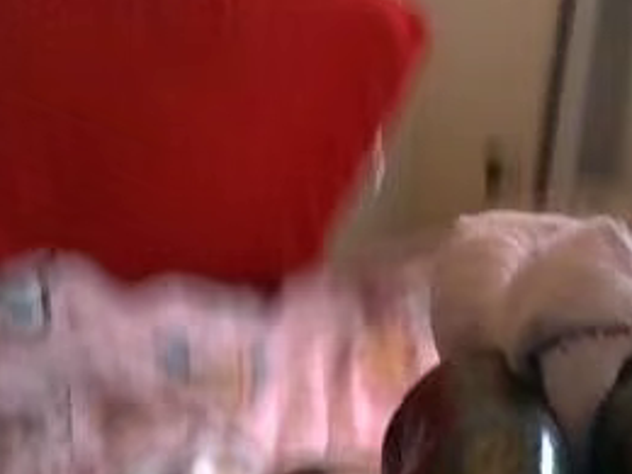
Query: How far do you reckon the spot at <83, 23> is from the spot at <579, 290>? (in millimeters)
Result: 830
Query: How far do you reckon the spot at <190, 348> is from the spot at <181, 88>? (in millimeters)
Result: 239
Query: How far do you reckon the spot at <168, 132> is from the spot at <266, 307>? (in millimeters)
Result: 209
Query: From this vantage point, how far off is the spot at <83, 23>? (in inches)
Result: 34.0
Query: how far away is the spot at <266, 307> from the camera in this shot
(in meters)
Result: 1.048
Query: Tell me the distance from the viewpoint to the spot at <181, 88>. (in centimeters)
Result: 94.1
